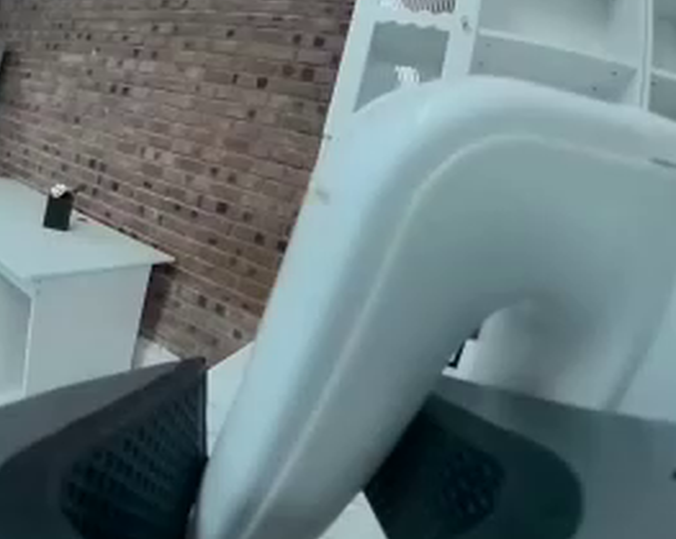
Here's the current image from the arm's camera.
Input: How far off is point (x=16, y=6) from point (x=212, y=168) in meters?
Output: About 2.02 metres.
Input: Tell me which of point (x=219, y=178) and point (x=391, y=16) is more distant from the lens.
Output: Point (x=219, y=178).
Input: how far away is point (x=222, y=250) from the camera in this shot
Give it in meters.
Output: About 1.39 metres.
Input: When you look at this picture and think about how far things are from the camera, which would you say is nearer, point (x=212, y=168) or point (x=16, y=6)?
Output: Point (x=212, y=168).
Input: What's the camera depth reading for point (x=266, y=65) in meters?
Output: About 1.24 metres.
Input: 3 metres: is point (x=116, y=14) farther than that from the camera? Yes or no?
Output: No.
